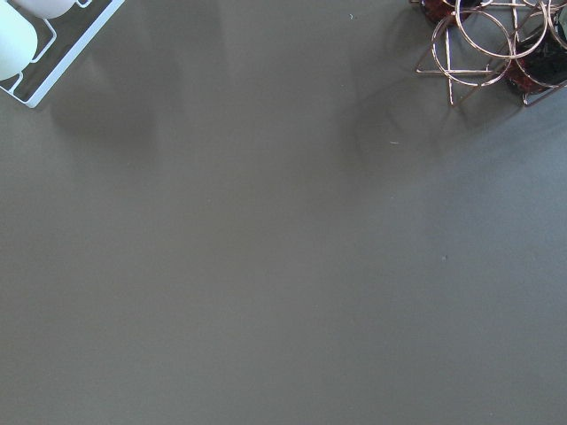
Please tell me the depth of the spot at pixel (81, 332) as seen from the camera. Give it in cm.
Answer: 43.3cm
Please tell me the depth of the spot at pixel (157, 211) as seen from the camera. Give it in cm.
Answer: 45.4cm
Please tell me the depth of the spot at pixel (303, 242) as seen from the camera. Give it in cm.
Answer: 45.3cm
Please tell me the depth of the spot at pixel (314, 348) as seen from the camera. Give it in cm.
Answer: 43.7cm
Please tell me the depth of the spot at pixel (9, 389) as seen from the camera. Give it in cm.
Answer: 42.3cm
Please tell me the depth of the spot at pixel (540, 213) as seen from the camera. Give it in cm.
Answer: 46.5cm
